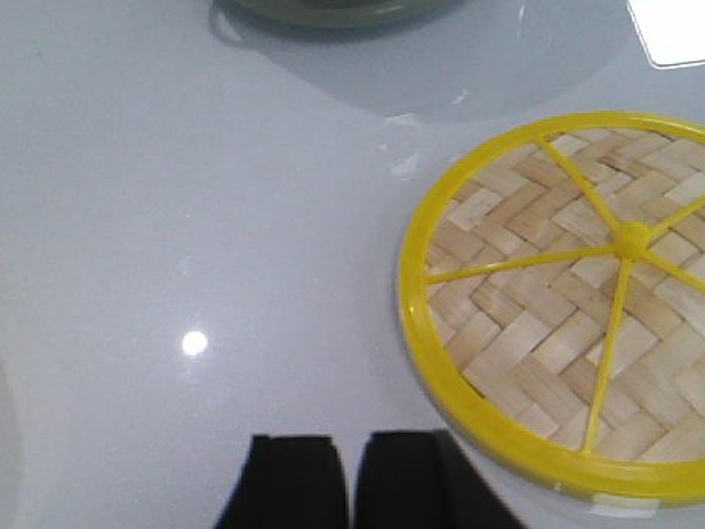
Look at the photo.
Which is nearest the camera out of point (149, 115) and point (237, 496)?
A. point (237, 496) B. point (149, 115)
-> A. point (237, 496)
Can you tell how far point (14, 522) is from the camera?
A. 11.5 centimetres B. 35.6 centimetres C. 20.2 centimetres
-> B. 35.6 centimetres
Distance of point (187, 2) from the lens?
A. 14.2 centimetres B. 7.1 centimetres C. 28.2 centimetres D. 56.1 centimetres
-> D. 56.1 centimetres
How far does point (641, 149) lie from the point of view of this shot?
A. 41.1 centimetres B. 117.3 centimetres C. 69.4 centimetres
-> A. 41.1 centimetres
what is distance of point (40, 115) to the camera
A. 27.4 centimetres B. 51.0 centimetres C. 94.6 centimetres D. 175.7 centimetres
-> B. 51.0 centimetres
